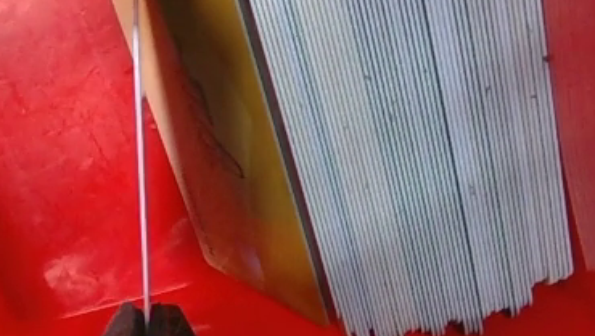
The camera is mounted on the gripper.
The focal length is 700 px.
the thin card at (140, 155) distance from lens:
16.6 cm
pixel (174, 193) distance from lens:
18.4 cm
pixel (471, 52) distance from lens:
12.2 cm
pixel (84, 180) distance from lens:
18.2 cm
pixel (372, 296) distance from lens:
14.1 cm
